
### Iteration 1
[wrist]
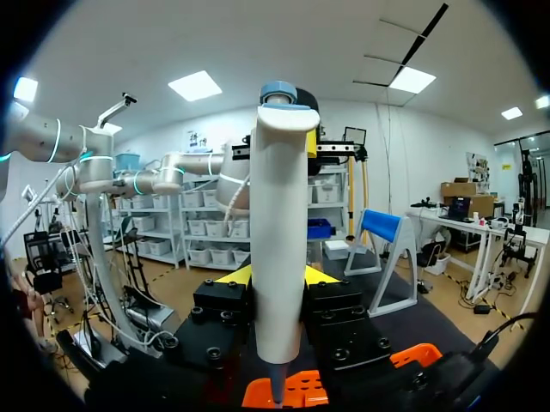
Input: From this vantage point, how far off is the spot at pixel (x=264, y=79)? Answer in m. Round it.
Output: 2.0
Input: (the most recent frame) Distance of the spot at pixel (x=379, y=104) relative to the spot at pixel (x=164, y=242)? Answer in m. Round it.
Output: 4.5

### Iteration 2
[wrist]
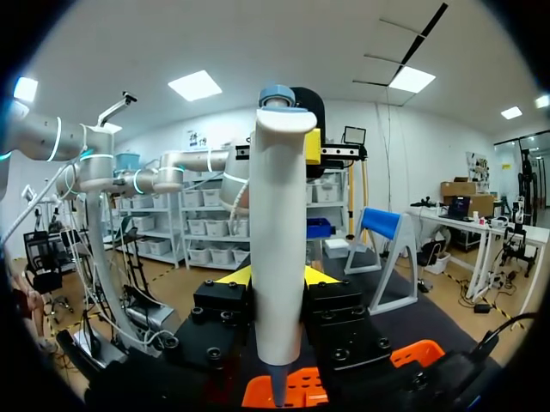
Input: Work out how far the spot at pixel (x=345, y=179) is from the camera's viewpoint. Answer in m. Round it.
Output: 2.5
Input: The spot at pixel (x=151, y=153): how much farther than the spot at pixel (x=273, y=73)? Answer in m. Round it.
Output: 1.1
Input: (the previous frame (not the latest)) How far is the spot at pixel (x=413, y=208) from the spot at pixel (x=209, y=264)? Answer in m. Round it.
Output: 3.1
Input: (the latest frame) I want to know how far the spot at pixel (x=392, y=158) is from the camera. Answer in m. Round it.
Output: 2.5

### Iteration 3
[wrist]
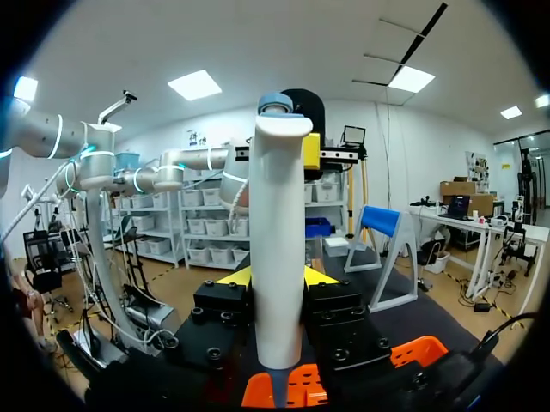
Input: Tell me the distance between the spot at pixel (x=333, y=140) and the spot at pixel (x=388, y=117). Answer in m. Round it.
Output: 1.2
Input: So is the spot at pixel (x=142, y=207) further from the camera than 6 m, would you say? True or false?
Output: false
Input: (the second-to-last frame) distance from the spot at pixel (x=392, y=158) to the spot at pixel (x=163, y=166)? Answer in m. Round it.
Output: 3.1
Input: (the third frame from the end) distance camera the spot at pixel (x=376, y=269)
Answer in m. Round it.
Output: 0.6

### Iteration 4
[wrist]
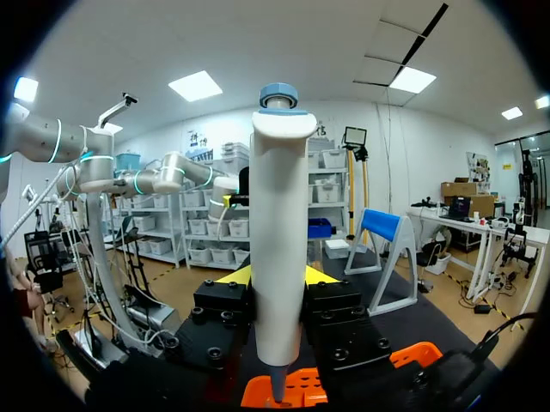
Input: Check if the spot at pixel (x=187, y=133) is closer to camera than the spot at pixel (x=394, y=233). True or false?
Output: false
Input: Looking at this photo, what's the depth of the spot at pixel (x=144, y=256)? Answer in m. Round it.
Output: 2.7
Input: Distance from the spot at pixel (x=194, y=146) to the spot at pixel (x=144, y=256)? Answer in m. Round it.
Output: 2.4
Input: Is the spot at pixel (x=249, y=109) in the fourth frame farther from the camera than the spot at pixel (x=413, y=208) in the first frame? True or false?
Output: true
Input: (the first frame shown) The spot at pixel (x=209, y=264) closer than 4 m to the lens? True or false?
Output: true

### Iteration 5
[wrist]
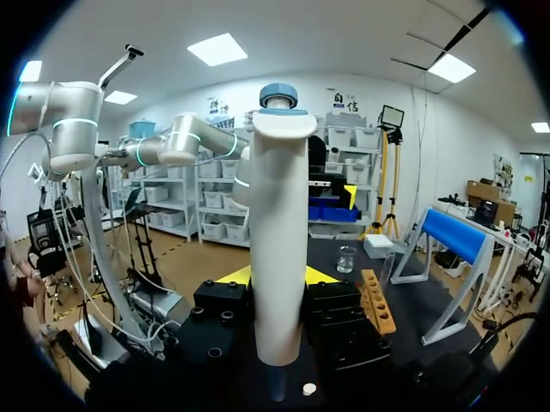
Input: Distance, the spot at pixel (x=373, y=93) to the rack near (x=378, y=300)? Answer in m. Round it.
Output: 2.8
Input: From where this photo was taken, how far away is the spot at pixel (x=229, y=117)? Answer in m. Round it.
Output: 2.6
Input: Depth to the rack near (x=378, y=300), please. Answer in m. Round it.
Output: 0.3
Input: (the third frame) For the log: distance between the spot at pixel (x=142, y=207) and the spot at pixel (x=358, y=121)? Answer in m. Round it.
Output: 4.0
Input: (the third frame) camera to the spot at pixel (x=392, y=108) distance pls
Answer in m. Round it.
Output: 2.5
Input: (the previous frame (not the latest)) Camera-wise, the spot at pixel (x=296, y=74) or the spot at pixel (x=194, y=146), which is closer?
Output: spot at pixel (x=296, y=74)
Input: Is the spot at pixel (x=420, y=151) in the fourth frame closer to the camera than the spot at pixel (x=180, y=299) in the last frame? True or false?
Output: false
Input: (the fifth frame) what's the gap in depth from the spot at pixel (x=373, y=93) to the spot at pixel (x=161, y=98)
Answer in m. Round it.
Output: 0.7
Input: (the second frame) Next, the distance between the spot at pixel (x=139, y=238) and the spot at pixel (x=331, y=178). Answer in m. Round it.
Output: 2.2
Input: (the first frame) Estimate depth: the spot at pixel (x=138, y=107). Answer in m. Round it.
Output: 2.0
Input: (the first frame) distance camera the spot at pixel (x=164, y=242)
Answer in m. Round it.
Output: 2.7
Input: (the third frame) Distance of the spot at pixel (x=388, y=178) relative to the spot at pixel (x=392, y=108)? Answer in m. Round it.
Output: 1.3
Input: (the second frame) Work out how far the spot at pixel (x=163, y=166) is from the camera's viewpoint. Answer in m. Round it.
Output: 0.7
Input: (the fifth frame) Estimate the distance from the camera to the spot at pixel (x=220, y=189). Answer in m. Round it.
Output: 2.8
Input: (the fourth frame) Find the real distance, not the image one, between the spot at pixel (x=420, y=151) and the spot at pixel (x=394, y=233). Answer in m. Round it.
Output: 3.2
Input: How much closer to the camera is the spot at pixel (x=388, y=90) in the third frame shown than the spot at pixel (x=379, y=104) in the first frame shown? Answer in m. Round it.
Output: 0.4
